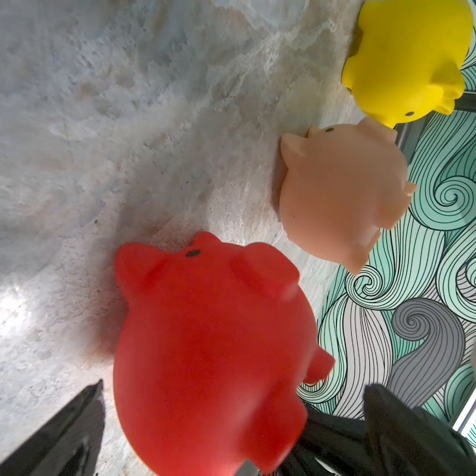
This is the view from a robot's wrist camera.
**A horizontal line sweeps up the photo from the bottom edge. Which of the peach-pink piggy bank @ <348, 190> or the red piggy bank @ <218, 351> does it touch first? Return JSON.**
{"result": "the red piggy bank"}

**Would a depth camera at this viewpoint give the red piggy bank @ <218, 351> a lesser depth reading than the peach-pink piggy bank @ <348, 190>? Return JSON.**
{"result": "yes"}

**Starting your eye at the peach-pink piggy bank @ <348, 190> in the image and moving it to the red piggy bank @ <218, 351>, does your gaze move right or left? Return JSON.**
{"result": "left"}

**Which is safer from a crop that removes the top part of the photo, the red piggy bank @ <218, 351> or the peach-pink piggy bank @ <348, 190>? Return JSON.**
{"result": "the red piggy bank"}

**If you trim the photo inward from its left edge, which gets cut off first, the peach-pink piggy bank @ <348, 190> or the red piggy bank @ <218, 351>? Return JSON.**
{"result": "the red piggy bank"}

